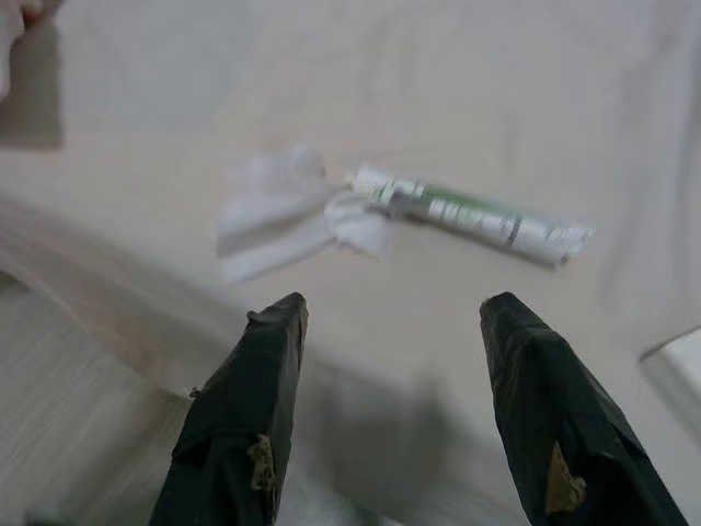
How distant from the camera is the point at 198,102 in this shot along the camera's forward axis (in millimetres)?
349

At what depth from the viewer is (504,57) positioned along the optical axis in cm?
36.1

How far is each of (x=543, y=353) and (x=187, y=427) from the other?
5.9 cm

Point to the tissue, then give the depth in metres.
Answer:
(288, 209), 0.291 metres

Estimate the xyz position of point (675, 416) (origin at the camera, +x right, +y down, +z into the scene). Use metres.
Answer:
(0.156, 0.076, 0.214)

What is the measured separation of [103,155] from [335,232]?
19.1cm

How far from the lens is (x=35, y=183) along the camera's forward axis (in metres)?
0.327

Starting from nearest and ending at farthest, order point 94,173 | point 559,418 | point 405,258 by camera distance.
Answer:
1. point 559,418
2. point 405,258
3. point 94,173

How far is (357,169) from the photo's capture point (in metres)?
0.304

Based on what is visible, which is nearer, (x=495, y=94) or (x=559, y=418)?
(x=559, y=418)

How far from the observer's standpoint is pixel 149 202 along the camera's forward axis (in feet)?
0.998

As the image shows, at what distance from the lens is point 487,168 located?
0.300 metres

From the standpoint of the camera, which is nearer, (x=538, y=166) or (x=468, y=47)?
(x=538, y=166)

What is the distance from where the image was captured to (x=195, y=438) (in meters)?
0.062

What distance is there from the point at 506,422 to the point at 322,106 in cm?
29.9

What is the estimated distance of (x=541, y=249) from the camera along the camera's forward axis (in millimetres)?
261

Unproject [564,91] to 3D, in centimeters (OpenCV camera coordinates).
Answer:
(16.1, -12.8, 33.6)

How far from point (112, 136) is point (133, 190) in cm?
5.9
